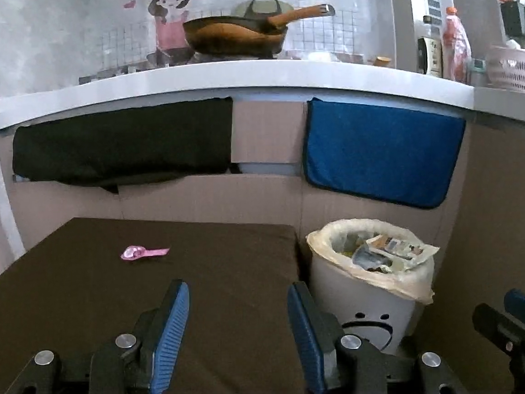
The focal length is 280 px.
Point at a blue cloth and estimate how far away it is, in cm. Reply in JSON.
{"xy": [382, 150], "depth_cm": 51.4}
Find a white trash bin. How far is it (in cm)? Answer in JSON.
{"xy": [370, 292], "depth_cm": 38.2}
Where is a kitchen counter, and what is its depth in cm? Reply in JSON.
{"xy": [235, 83], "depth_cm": 49.3}
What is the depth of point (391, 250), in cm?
46.2
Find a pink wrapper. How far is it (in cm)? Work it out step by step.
Location: (144, 252)
Opposite edges: (122, 253), (164, 255)
Span in pixels = √((164 - 122)² + (255 - 253)²) = 42 px
Actual span ≈ 7.8 cm
Depth = focal length × actual span / span in pixels = 280 × 7.8 / 42 = 52.0 cm
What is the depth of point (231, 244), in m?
0.55
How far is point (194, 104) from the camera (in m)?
0.54
